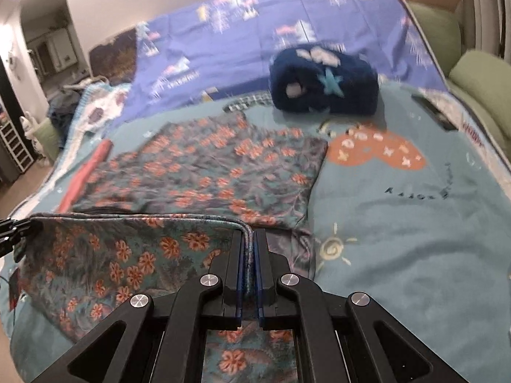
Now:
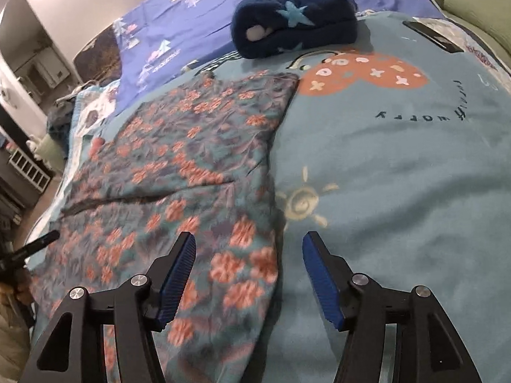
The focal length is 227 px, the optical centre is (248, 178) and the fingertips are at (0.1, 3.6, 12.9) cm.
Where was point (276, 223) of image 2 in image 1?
[314, 261]
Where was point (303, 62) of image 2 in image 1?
[330, 128]
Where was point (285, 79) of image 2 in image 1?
[318, 144]
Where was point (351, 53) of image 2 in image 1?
[369, 128]
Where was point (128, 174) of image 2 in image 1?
[167, 195]
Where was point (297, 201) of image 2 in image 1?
[328, 246]
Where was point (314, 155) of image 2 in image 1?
[341, 215]
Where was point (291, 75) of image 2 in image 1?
[323, 141]
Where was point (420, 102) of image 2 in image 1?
[417, 183]
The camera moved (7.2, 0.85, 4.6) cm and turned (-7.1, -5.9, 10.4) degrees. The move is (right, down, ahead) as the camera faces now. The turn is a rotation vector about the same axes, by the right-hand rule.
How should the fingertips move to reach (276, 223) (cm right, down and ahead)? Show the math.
Same point in image 1: (314, 261)
Lens distortion: too large to triangulate
Estimated depth ≈ 14.0 cm
Right of the camera = (x − centre x) × depth / focal length = (276 − 248) × 14.0 / 227 = 1.7 cm
Down from the camera = (y − centre y) × depth / focal length = (223 − 178) × 14.0 / 227 = 2.8 cm
From the fingertips = (right, down, depth) − fingertips = (1.7, 2.8, 14.0) − (0.1, 3.6, 12.9) = (1.6, -0.8, 1.1) cm
Between the fingers? maybe
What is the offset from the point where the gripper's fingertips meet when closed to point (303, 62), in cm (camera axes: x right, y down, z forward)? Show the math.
Same point in image 1: (330, 128)
Lens distortion: noticeable, but triangulation still works here
With the camera's turn undone = (330, 128) rotated by (7.1, 5.9, -10.4) degrees = (347, 77)
Disparity in x = 347 − 303 = 44 px
Pixels from centre = 347 − 248 = 99 px
Depth = (focal length × move right − pixels from centre × move ahead) / disparity = (227 × 7.2 − 99 × 4.6) / 44 = (1634.4 − 455.4) / 44 = 1179 / 44 = 26.8 cm
Right of the camera ≈ 7.3 cm
Down from the camera ≈ -15.4 cm
From the fingertips = (right, down, depth) − fingertips = (7.3, -15.4, 26.8) − (0.1, 3.6, 12.9) = (7.2, -19.0, 13.9) cm
Between the fingers? no
